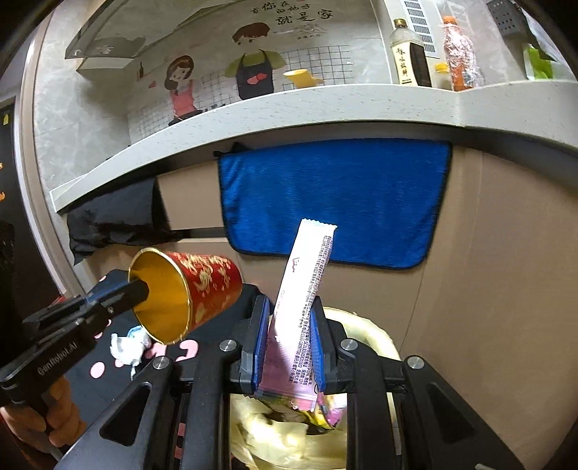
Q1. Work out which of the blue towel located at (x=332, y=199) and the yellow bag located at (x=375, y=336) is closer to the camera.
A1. The yellow bag

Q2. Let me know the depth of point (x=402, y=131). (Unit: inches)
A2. Around 10.3 inches

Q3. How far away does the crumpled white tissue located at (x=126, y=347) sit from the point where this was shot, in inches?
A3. Around 10.7 inches

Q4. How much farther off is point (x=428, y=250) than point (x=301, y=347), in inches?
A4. Around 9.1 inches

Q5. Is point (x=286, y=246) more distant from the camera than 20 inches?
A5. No

